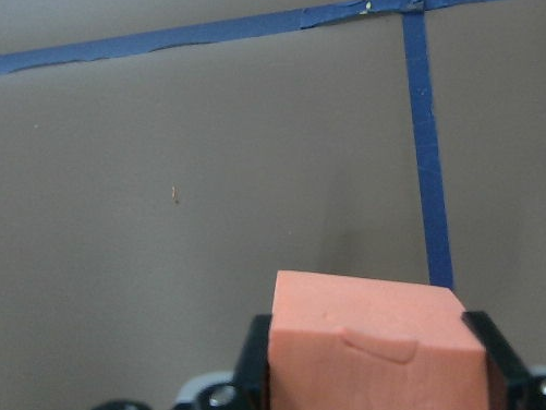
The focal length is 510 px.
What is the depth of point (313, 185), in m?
0.222
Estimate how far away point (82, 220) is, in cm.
23.4
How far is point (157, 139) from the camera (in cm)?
23.1
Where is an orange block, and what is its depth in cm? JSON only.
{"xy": [362, 347], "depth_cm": 12.8}
